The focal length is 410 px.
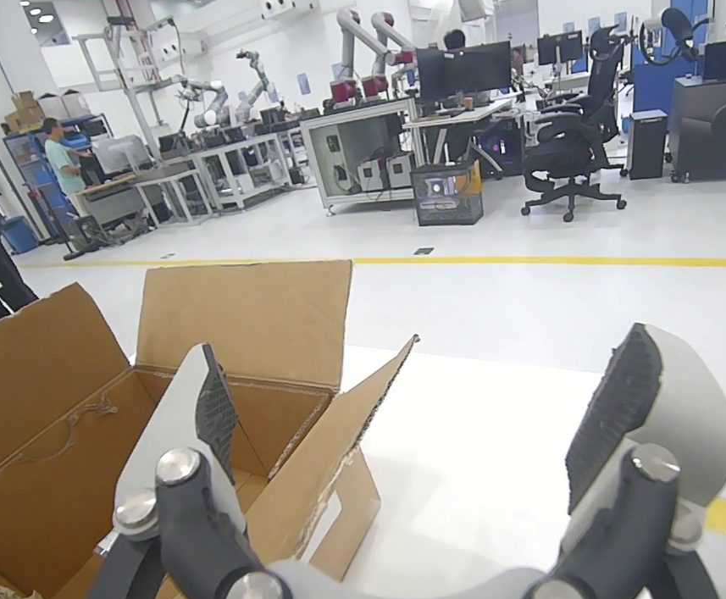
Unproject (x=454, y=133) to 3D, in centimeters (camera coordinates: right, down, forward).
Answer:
(70.6, -133.8, 332.3)

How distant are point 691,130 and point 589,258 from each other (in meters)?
1.710

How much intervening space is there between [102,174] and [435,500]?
643.3 centimetres

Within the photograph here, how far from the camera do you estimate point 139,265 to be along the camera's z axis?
416.8 centimetres

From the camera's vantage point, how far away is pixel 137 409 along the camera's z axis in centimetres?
49.5

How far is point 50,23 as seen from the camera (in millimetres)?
6738

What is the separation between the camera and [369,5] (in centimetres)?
590.7

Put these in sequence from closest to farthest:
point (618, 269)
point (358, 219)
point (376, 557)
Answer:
1. point (376, 557)
2. point (618, 269)
3. point (358, 219)

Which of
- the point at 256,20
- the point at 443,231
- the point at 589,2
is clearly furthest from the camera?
the point at 256,20

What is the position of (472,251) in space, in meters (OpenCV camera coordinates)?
(0.669, -0.303, 2.592)

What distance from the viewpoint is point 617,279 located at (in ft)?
6.146

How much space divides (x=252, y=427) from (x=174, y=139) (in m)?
5.983

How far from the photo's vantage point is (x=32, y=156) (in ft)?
17.790

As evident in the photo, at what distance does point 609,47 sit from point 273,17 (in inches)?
225.35

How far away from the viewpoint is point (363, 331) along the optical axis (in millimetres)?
2026

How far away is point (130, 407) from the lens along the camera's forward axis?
0.489 m

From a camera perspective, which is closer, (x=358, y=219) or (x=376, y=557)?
(x=376, y=557)

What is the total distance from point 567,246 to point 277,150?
4.292 metres

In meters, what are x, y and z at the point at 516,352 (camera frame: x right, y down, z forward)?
(0.599, 0.216, 1.581)

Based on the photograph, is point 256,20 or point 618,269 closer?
point 618,269

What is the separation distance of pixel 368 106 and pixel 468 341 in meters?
2.656

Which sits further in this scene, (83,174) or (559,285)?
(83,174)

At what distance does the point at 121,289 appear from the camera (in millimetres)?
3611
